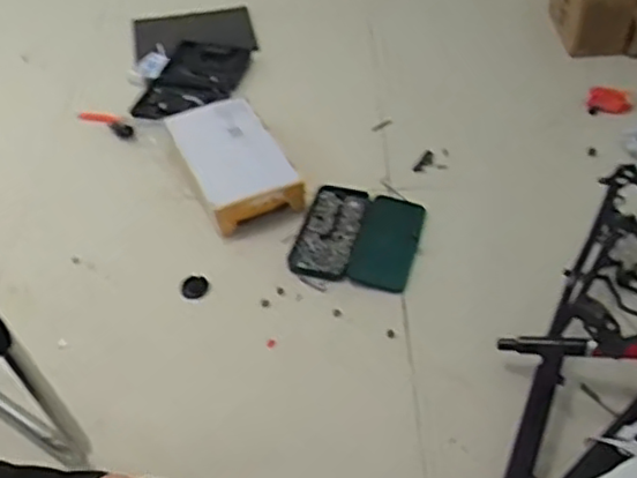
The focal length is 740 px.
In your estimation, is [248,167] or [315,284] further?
[248,167]

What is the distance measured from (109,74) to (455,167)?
37.28 inches

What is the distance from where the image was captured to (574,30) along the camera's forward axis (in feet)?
6.58

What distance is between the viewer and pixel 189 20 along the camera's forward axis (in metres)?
2.19

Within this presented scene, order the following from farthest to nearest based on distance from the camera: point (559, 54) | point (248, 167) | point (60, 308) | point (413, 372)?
point (559, 54), point (248, 167), point (60, 308), point (413, 372)

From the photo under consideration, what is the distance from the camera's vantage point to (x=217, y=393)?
130.3 centimetres

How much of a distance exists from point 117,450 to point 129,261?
431 mm

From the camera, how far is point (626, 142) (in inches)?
67.06

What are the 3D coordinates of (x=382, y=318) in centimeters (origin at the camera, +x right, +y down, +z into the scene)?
(12.1, 14.9, 138.2)

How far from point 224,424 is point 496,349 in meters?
0.48

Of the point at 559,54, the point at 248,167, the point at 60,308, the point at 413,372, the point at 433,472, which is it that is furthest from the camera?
the point at 559,54

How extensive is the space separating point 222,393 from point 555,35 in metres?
1.40

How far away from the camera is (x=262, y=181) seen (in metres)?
1.67

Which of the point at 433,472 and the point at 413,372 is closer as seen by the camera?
the point at 433,472

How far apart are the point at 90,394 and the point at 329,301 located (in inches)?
17.91

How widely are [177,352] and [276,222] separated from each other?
0.36 m

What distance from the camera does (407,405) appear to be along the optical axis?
1.24m

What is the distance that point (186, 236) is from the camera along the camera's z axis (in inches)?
61.19

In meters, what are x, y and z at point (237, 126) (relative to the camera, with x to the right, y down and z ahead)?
(-0.181, -0.251, 1.658)

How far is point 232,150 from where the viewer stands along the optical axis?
1679 mm

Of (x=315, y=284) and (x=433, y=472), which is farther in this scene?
(x=315, y=284)

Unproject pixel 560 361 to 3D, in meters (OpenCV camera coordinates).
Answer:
(0.406, 0.207, 1.218)

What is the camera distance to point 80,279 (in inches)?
58.34
